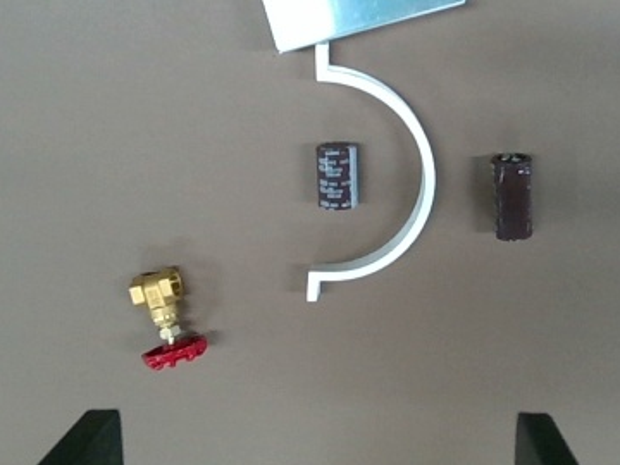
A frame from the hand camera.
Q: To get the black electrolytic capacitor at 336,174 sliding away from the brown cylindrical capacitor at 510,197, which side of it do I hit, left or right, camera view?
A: right
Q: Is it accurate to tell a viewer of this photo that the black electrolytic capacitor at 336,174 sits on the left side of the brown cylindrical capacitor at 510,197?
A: yes
